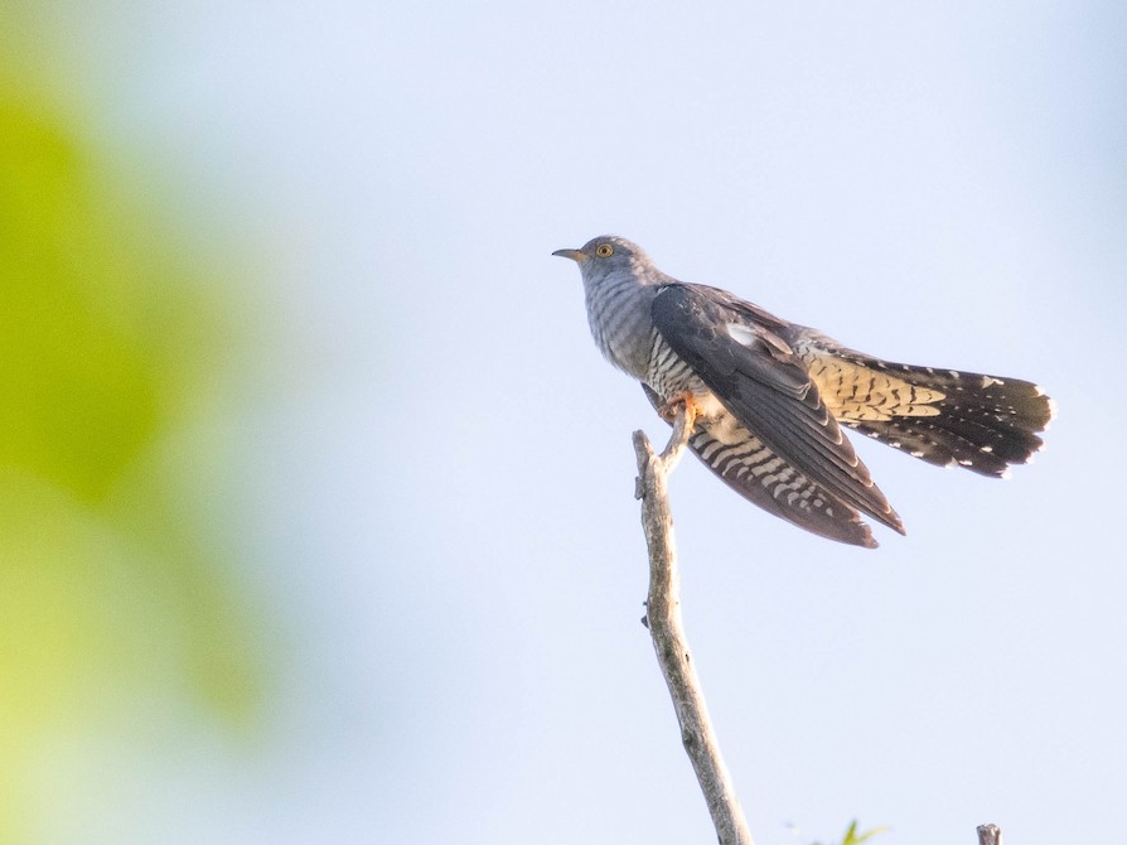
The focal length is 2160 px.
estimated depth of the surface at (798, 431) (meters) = 1.26
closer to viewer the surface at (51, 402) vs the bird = surface at (51, 402)
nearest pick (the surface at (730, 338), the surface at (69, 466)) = surface at (69, 466)
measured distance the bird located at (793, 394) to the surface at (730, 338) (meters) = 0.06
